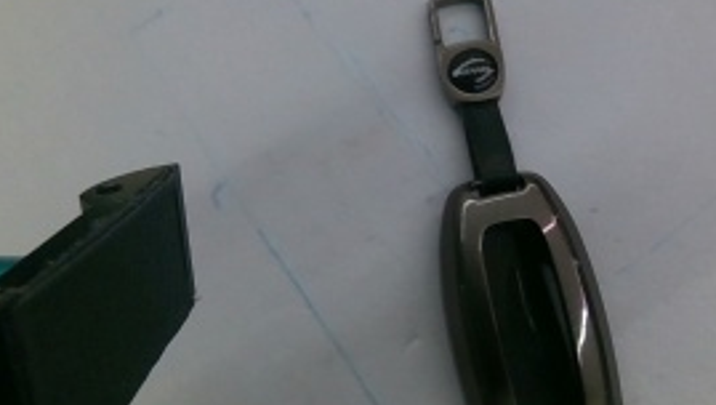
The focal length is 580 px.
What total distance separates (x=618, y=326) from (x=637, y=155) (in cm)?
5.2

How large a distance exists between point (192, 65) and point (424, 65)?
3.06 inches

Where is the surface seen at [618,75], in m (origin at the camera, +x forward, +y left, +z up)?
(0.177, -0.084, 0.041)

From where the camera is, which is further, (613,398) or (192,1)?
(192,1)

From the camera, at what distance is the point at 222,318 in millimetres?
176

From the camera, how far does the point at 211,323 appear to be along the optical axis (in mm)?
176

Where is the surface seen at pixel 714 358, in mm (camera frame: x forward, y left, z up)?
(156, -99, -44)

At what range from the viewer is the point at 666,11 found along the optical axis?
17.9 centimetres

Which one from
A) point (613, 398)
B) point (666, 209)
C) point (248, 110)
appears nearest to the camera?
point (613, 398)

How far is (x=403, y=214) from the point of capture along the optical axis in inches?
6.93

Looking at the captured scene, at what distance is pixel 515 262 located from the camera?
5.98 inches

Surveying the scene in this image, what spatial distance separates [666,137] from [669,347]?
63 mm

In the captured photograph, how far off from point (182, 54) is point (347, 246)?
3.43 inches

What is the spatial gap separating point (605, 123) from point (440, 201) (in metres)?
0.058

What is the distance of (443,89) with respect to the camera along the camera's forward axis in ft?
0.600

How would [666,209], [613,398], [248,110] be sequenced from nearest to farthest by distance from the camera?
[613,398] < [666,209] < [248,110]

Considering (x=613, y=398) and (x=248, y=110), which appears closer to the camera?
(x=613, y=398)

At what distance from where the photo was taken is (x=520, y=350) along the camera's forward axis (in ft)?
0.482

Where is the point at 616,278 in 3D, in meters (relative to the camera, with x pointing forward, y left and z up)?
(0.164, -0.075, -0.022)

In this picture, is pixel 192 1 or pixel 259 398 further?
pixel 192 1

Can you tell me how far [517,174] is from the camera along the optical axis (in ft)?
0.525

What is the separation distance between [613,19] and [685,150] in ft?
0.161

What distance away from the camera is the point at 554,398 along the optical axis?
14.5 centimetres
